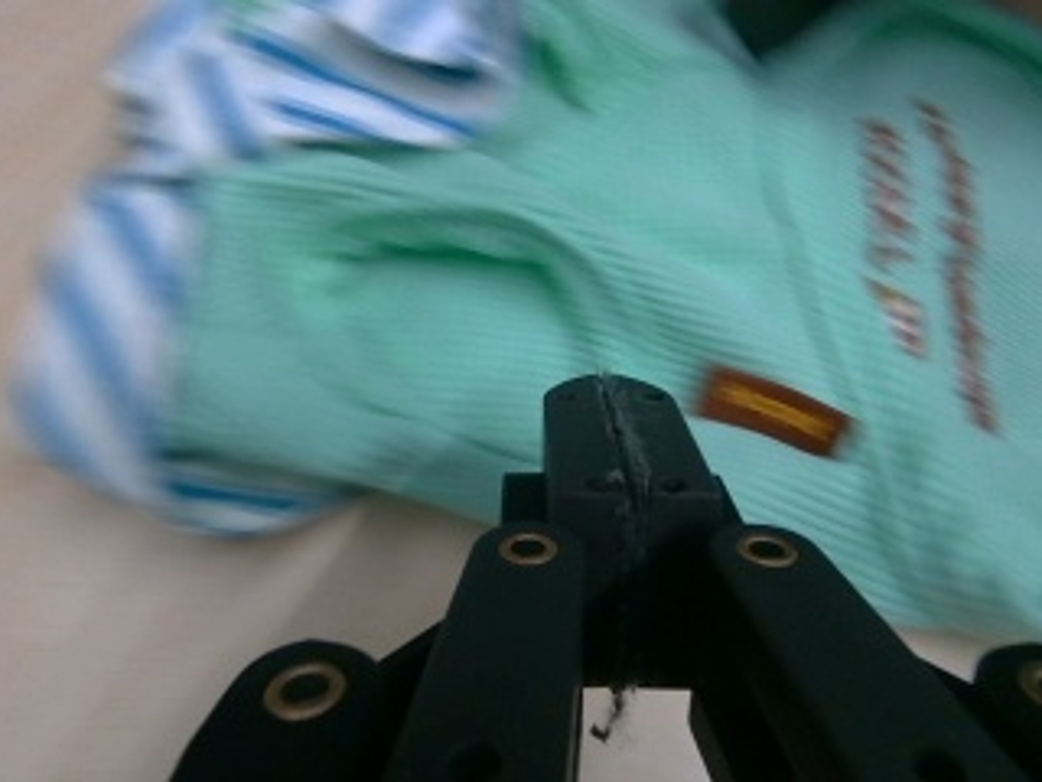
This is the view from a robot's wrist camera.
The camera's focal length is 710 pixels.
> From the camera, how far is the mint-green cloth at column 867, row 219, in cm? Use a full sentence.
In camera coordinates, the mint-green cloth at column 867, row 219 has a depth of 16.9 centimetres.
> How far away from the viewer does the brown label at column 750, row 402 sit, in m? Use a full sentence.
The brown label at column 750, row 402 is at a depth of 0.139 metres.
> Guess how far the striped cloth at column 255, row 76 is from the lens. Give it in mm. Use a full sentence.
The striped cloth at column 255, row 76 lies at roughly 151 millimetres from the camera.
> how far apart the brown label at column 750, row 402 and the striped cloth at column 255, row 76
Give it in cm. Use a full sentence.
The distance separating the brown label at column 750, row 402 and the striped cloth at column 255, row 76 is roughly 12.5 centimetres.
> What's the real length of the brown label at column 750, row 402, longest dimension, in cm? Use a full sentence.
From one end to the other, the brown label at column 750, row 402 is roughly 2.8 centimetres.
